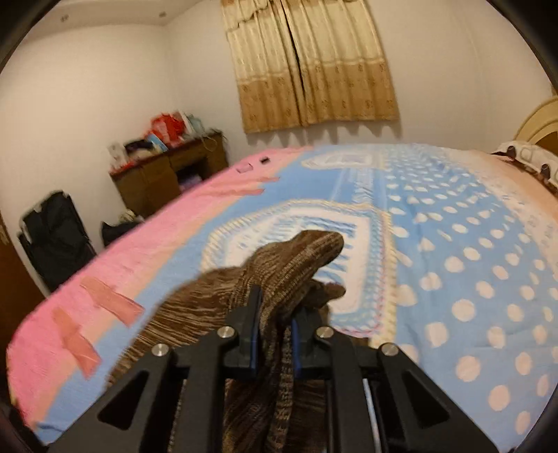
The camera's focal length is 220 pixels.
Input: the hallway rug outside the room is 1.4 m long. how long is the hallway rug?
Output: 1.4 m
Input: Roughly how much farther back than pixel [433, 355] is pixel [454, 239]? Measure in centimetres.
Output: 11.7 centimeters
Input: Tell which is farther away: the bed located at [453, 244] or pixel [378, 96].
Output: pixel [378, 96]
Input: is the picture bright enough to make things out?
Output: yes, it's bright enough to see most of the scene clearly.
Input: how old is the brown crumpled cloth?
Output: i can't tell how old the cloth is from a photo.
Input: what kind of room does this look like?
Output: it looks like a bedroom with pale walls and a curtain at the back.
